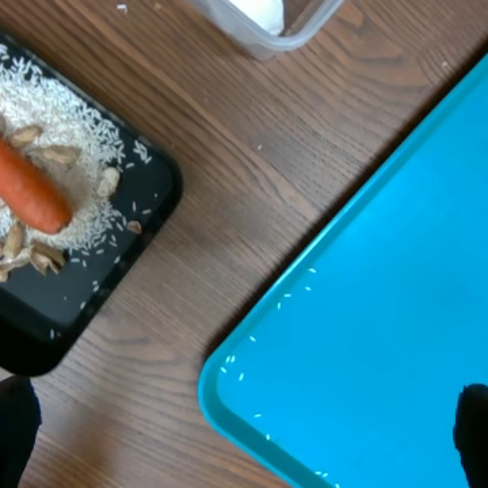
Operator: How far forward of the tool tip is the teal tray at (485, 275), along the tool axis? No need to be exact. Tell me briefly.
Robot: Around 236 millimeters forward.
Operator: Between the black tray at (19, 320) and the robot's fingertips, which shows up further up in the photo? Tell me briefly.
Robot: In the photo, the black tray at (19, 320) appears further up.
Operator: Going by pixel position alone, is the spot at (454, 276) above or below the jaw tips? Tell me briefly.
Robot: In the picture, the spot at (454, 276) is above the jaw tips.
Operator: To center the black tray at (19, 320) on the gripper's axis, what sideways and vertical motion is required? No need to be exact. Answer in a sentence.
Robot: Go 172 millimeters to the left and 123 millimeters down.
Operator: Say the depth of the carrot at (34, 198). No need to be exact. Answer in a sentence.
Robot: I'd estimate 278 millimeters.
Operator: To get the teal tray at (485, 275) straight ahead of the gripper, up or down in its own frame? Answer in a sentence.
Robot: In the gripper's frame, pointing straight at the teal tray at (485, 275) requires the gripper to move down.
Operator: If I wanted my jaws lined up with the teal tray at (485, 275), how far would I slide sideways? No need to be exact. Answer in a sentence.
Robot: It's 191 millimeters to the right.
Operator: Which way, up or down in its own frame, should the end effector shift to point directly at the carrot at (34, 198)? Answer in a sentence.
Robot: To aim directly at the carrot at (34, 198), the end effector must shift, in its own frame, down.
